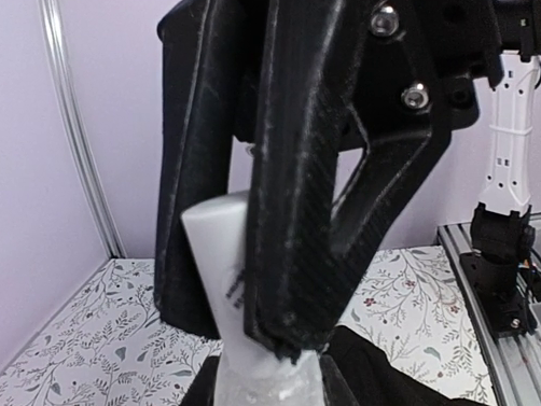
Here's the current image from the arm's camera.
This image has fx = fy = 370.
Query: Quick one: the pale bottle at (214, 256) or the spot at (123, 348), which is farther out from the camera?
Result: The spot at (123, 348)
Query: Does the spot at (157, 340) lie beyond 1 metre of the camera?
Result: No
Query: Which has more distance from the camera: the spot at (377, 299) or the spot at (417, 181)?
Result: The spot at (377, 299)
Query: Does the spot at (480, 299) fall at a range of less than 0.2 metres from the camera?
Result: No
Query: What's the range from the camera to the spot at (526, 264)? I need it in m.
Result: 0.488 metres
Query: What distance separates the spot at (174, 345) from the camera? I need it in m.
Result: 0.506 metres
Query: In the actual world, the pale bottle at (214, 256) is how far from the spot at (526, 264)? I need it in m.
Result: 0.610 metres
